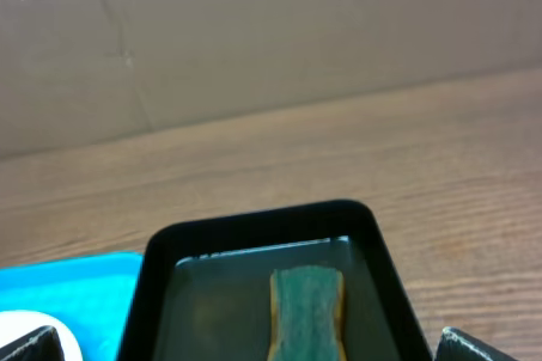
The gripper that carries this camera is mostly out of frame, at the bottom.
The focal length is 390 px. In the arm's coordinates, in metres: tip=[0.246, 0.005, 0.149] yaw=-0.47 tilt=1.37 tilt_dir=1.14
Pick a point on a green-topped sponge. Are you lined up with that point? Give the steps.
Green-topped sponge: at (309, 338)
Spot straight below the gripper: below the picture
Gap right in the picture ≈ 0.016 m
Gap up in the picture ≈ 0.090 m
Picture right, in the arm's axes = (cos(yaw), sin(yaw)) = (cos(-0.47), sin(-0.47)) = (0.892, -0.453)
Picture up, in the arm's axes = (-sin(yaw), cos(yaw)) = (0.453, 0.892)
Move = gap right * picture right + gap up * picture up = 0.016 * (0.892, -0.453) + 0.090 * (0.453, 0.892) = (0.055, 0.073) m
New position = tip + move = (0.246, 0.005) + (0.055, 0.073) = (0.301, 0.078) m
Distance to move = sqrt(0.055^2 + 0.073^2) = 0.091 m
Lined up (within 0.02 m)? 0.091 >= 0.02, so no
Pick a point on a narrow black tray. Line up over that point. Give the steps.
Narrow black tray: at (214, 304)
Spot straight below the gripper: below the picture
Gap right in the picture ≈ -0.055 m
Gap up in the picture ≈ 0.148 m
Picture right, in the arm's axes = (cos(yaw), sin(yaw)) = (cos(-0.47), sin(-0.47)) = (0.892, -0.453)
Picture up, in the arm's axes = (-sin(yaw), cos(yaw)) = (0.453, 0.892)
Move = gap right * picture right + gap up * picture up = -0.055 * (0.892, -0.453) + 0.148 * (0.453, 0.892) = (0.018, 0.157) m
New position = tip + move = (0.246, 0.005) + (0.018, 0.157) = (0.264, 0.162) m
Distance to move = sqrt(0.018^2 + 0.157^2) = 0.158 m
Lined up already (within 0.02 m)? 0.158 >= 0.02, so no
